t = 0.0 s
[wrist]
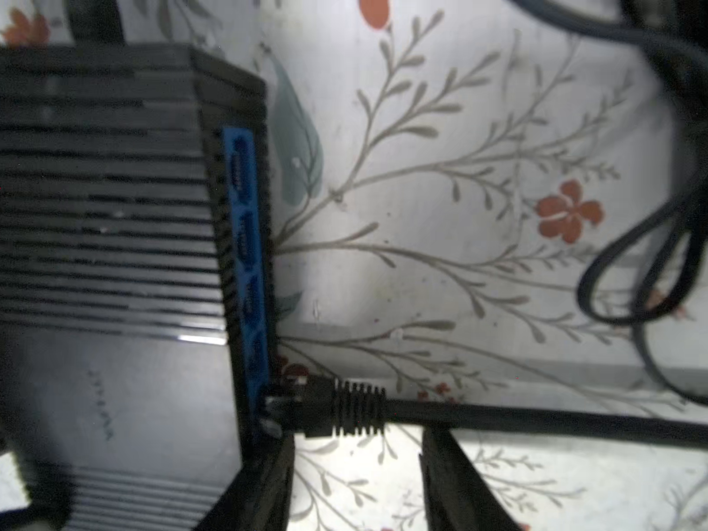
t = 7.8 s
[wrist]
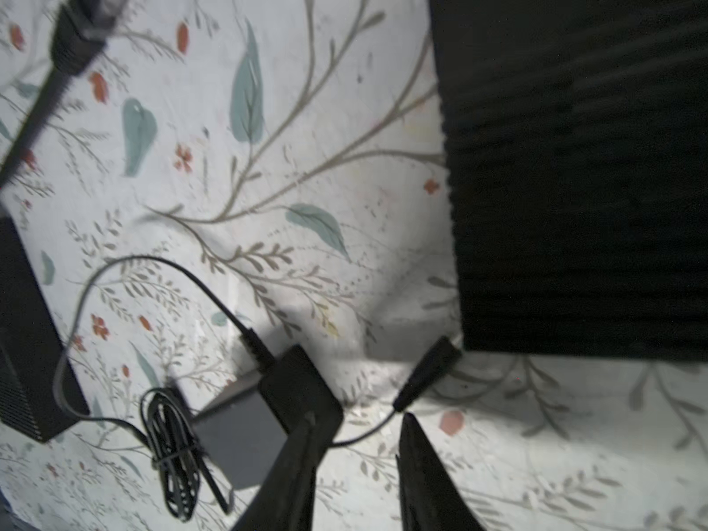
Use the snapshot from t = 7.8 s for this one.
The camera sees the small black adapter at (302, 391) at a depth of 11.1cm.
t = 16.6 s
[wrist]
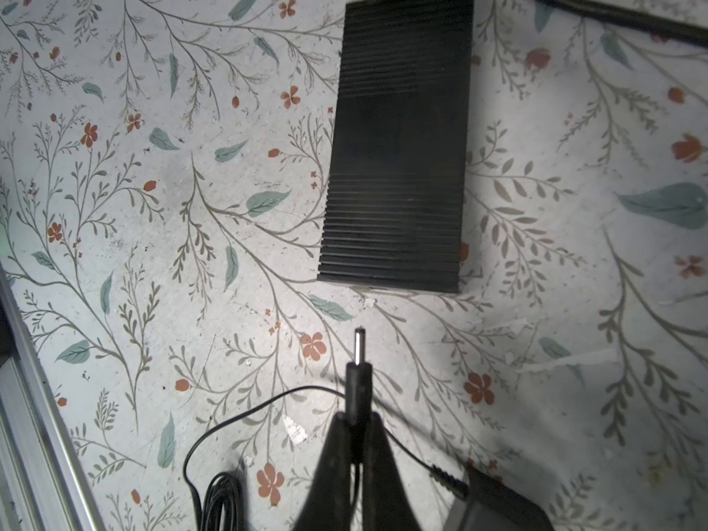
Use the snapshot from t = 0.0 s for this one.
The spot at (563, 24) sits 6.0cm from the camera.
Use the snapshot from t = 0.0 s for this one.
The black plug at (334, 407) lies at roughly 7.9cm from the camera.
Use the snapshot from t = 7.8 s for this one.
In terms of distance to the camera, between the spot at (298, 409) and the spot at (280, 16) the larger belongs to the spot at (298, 409).
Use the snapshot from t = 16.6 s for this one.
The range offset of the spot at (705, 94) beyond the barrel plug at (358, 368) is 4.2cm.
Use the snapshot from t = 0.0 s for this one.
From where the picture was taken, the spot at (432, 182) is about 7.3cm away.
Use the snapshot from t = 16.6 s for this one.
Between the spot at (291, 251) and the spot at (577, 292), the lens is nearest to the spot at (577, 292).
